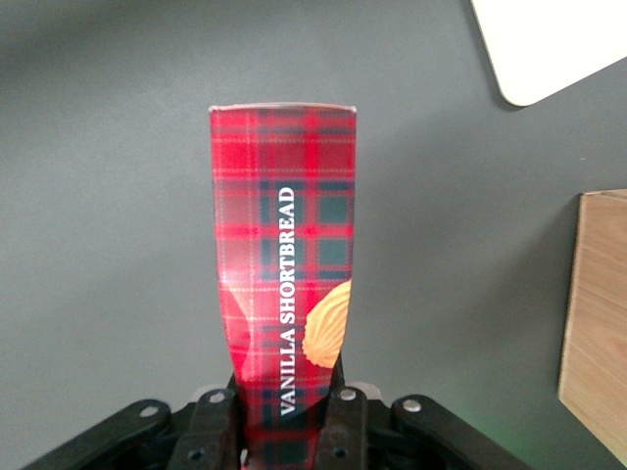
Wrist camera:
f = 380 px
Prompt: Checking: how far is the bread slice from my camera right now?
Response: not found

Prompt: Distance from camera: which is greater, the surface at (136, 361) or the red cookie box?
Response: the surface at (136, 361)

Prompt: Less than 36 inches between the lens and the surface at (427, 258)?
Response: yep

